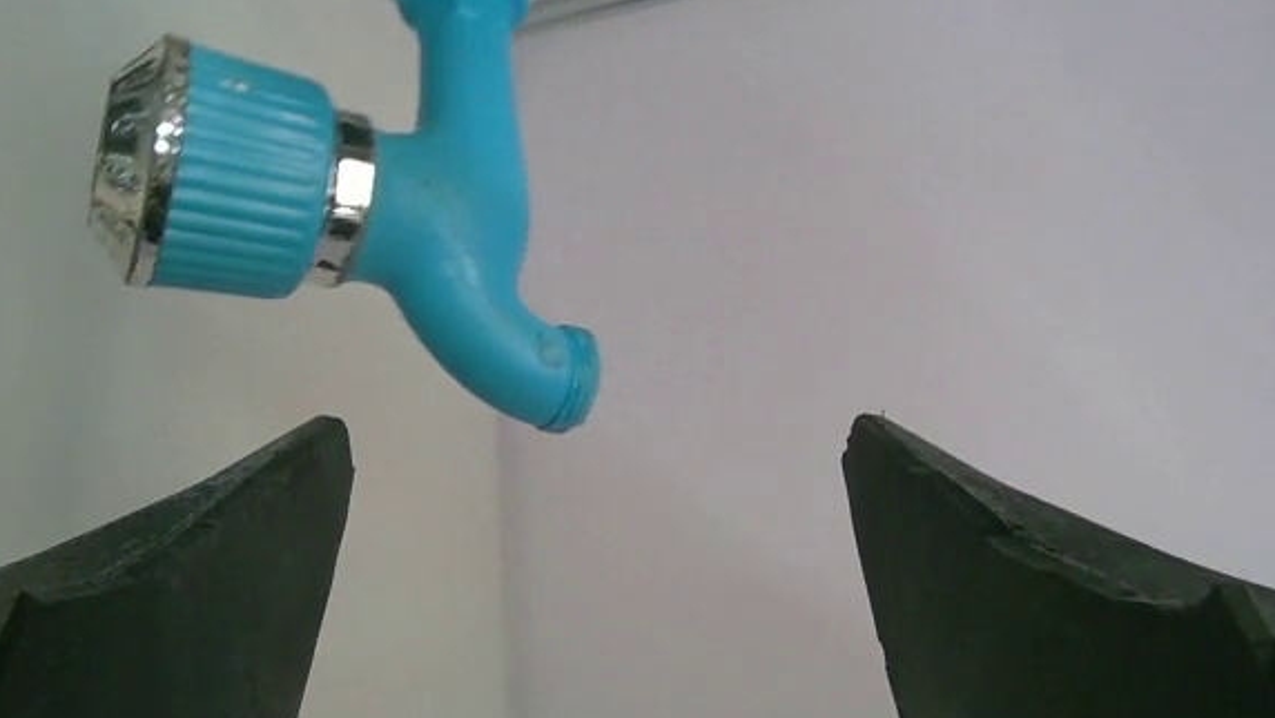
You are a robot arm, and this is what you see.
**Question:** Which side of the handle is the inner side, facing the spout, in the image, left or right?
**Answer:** right

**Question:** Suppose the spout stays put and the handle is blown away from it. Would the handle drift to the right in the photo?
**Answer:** no

